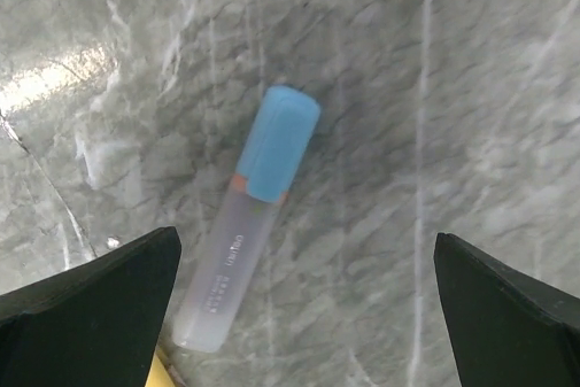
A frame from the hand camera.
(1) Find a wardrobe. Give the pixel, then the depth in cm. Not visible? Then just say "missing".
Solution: missing
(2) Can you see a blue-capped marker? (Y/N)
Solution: Y.
